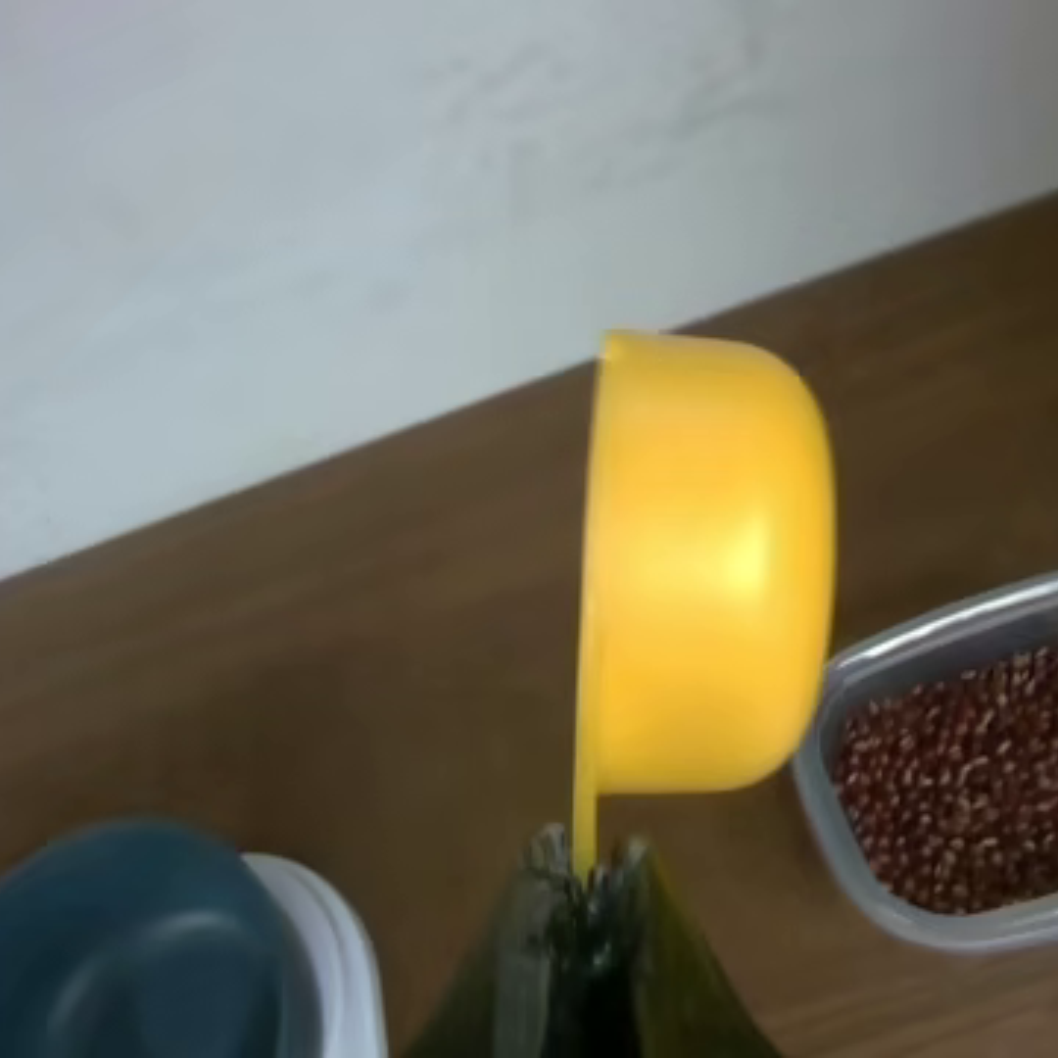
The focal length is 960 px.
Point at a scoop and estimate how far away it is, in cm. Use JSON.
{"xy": [706, 612], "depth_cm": 10.1}
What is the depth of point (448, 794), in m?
0.46
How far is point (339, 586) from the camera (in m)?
0.56
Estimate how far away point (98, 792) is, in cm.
51.5
